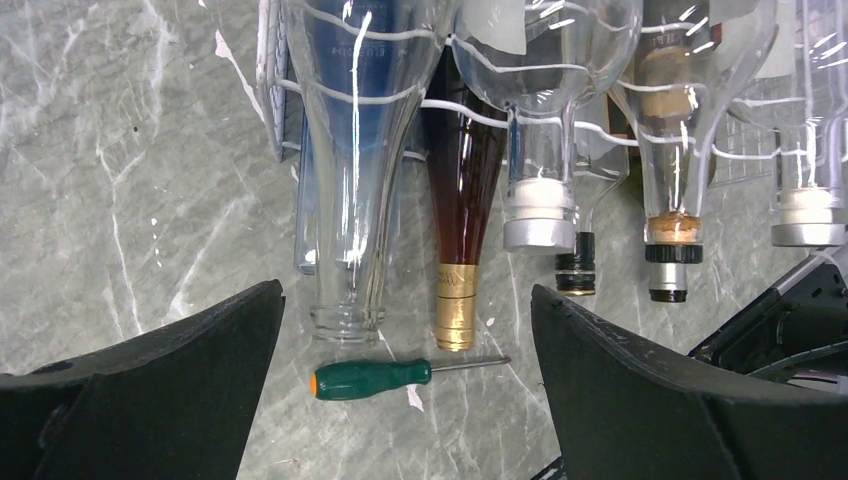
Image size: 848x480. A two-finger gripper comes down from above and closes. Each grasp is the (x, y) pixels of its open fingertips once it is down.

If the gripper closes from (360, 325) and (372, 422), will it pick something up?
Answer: Yes

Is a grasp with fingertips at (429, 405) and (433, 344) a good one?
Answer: No

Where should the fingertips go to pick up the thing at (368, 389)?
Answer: [[369, 407], [372, 344]]

